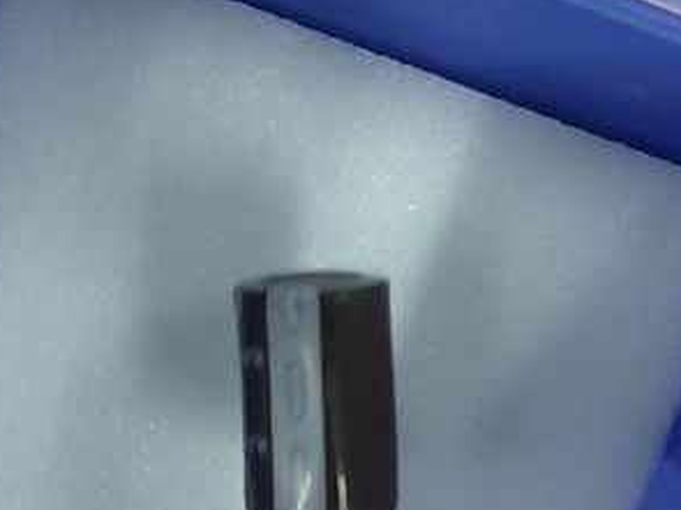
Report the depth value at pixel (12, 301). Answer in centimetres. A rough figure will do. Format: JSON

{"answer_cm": 23}

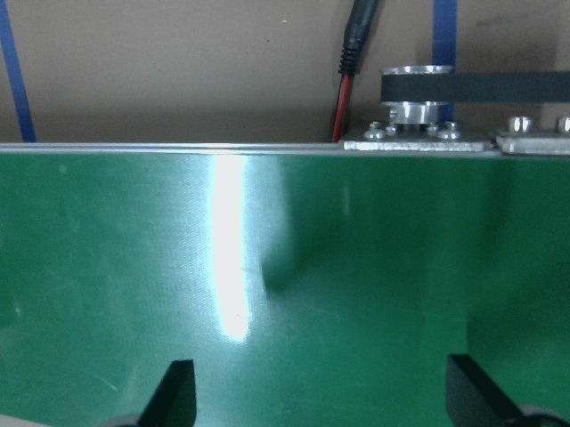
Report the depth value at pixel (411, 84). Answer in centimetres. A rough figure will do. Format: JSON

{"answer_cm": 15}

